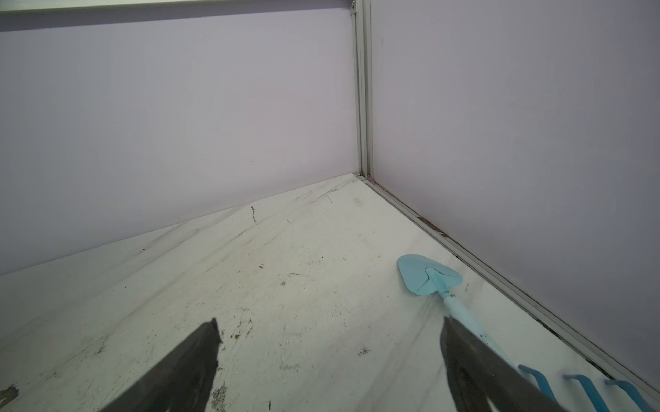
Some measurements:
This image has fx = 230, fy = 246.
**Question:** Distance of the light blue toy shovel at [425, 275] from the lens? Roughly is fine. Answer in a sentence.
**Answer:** The distance between the lens and the light blue toy shovel at [425, 275] is 12 inches.

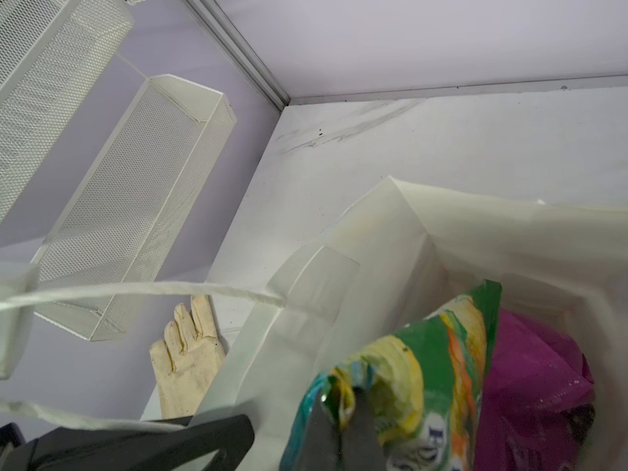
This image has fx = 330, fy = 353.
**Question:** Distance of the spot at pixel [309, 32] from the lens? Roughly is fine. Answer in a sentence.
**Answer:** The distance between the lens and the spot at pixel [309, 32] is 21 inches.

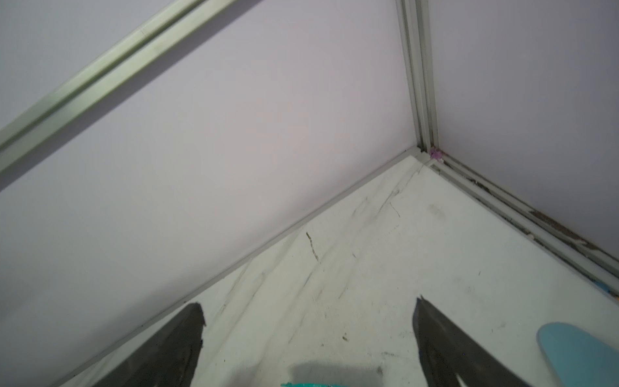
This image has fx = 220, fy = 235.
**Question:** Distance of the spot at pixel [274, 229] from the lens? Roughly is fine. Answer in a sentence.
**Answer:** The distance between the lens and the spot at pixel [274, 229] is 20 inches.

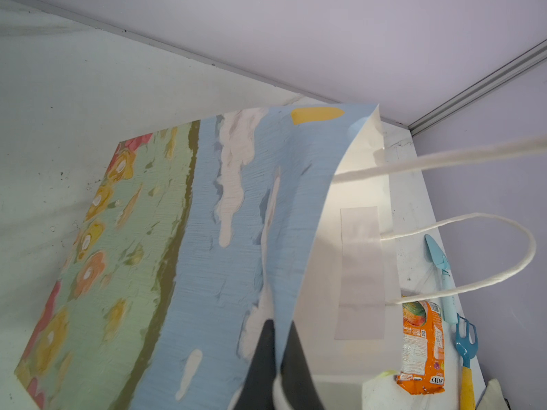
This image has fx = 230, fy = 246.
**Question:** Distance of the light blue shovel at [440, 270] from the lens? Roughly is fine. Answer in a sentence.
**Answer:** The distance between the lens and the light blue shovel at [440, 270] is 23 inches.

